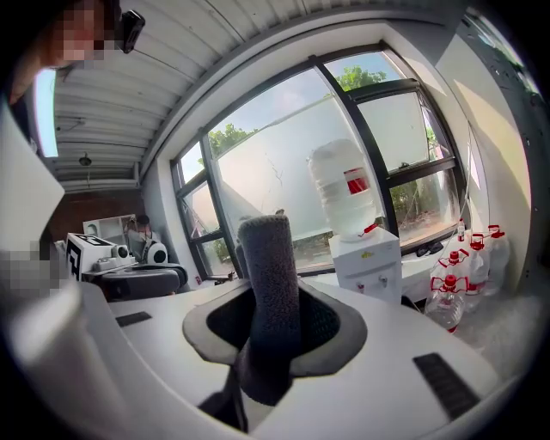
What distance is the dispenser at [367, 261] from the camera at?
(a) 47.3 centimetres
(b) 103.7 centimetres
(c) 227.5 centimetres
(a) 47.3 centimetres
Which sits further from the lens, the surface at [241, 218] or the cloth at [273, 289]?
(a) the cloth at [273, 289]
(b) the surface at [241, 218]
(b) the surface at [241, 218]
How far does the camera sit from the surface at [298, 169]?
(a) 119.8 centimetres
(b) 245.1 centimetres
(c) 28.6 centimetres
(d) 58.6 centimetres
(a) 119.8 centimetres
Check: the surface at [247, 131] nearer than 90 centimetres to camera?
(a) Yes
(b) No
(b) No
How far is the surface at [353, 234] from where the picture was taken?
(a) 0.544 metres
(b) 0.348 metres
(a) 0.544 metres
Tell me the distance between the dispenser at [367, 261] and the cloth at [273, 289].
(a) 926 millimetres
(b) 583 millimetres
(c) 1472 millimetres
(b) 583 millimetres
